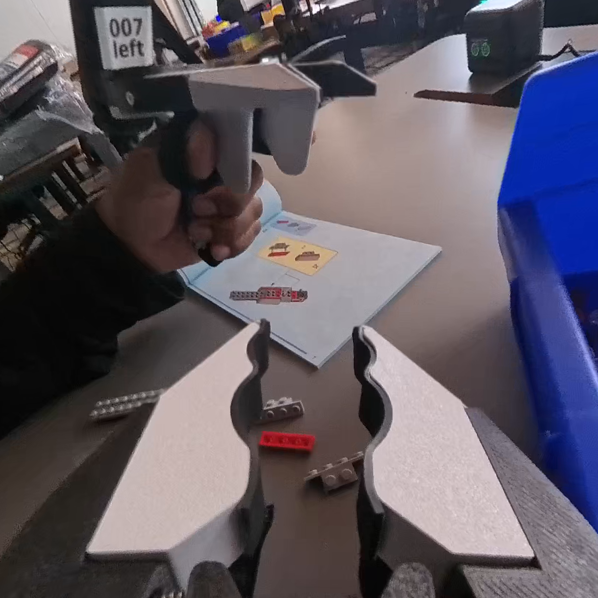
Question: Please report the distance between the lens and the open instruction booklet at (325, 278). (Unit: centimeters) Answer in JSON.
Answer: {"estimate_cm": 31.1}

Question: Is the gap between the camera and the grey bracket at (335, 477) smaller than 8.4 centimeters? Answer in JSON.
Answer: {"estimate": false}

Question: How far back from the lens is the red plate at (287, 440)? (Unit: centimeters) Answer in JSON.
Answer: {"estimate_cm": 20.2}

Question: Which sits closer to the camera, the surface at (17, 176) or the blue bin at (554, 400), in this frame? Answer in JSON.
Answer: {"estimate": "blue bin at (554, 400)"}

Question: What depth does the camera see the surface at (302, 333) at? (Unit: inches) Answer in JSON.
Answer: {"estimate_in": 10.7}

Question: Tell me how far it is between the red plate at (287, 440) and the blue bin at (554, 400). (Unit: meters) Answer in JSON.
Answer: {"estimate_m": 0.128}

